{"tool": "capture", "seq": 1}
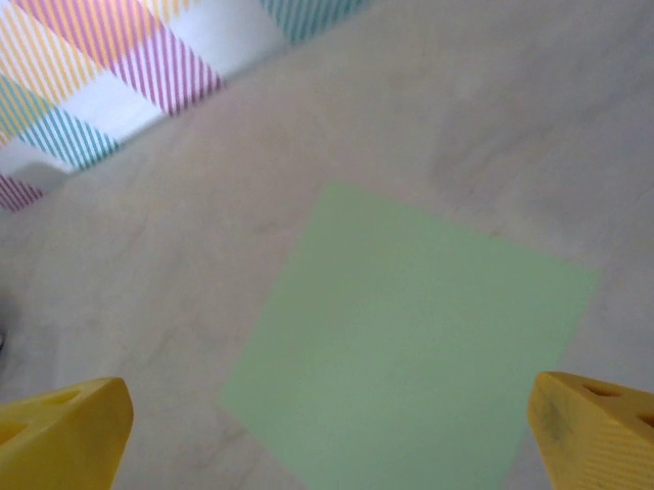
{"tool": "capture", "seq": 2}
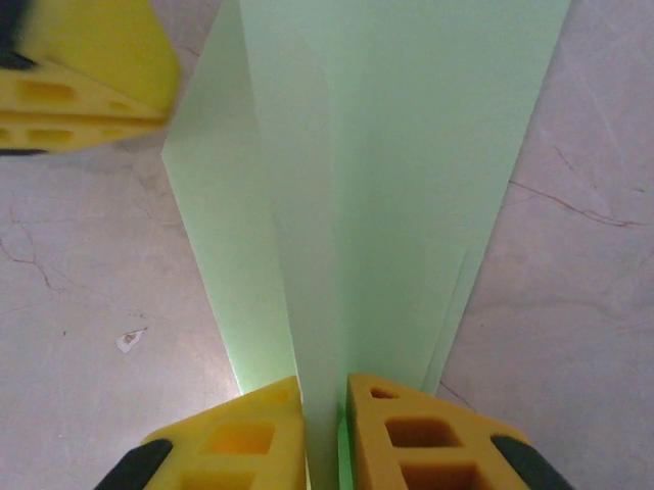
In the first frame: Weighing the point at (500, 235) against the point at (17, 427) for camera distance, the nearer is the point at (17, 427).
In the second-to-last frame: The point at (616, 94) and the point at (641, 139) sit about 0.033 m from each other.
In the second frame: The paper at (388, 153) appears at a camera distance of 0.099 m.
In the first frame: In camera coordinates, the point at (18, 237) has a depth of 0.561 m.
